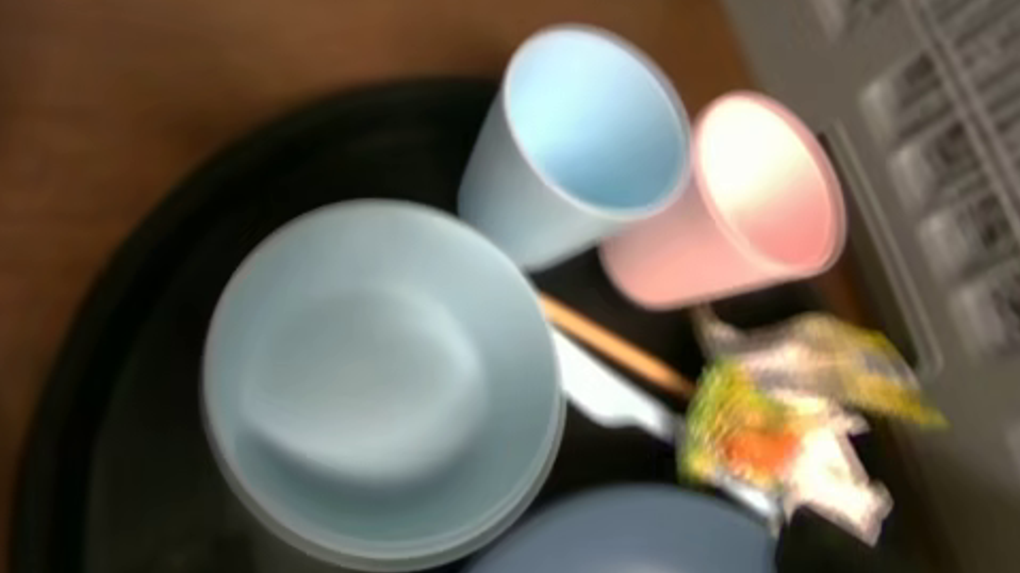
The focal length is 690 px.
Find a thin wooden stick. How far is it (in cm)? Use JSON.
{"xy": [635, 361], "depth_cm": 31.8}
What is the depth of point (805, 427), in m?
0.303
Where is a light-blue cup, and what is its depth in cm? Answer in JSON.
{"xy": [580, 158], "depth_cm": 29.9}
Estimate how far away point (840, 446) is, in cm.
31.5
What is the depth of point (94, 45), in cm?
27.6
